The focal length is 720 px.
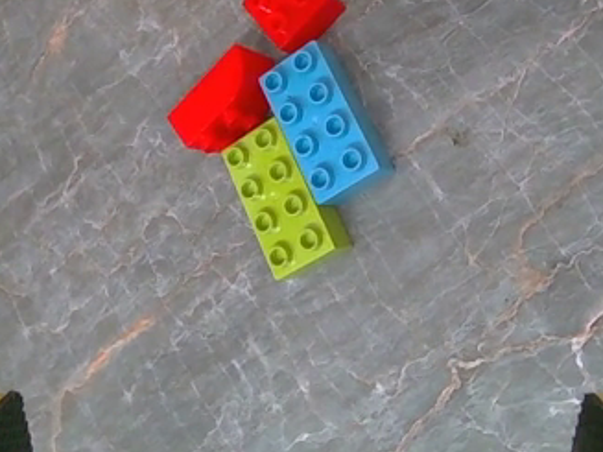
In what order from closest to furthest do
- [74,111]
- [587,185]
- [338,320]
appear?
[587,185] < [338,320] < [74,111]

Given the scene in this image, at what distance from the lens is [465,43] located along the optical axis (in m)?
0.29

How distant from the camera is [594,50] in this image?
26.8 cm

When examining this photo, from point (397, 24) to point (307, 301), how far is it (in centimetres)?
12.7

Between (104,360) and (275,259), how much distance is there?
0.13 m

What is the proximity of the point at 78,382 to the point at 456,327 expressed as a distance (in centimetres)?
20.7

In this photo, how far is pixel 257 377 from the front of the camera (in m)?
0.34

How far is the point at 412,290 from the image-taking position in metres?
0.30

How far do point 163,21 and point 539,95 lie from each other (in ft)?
0.64

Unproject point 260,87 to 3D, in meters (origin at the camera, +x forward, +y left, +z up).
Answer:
(0.316, 0.018, 0.062)

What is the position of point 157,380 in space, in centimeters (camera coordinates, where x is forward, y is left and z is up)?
(36.3, 7.1, -7.6)

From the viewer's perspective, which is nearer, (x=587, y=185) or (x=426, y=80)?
(x=587, y=185)

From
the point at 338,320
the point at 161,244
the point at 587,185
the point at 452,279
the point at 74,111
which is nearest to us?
the point at 587,185

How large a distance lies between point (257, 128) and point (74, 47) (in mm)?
137

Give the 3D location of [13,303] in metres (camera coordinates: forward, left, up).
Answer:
(0.412, 0.163, -0.043)

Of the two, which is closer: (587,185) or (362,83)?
(587,185)

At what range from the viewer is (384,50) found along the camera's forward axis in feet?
1.01

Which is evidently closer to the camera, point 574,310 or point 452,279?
point 574,310

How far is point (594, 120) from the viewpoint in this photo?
0.880 feet

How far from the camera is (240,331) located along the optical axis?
0.34 meters

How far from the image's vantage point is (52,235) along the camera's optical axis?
1.306 feet

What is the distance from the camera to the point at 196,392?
35.3 centimetres

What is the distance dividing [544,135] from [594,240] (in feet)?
0.14
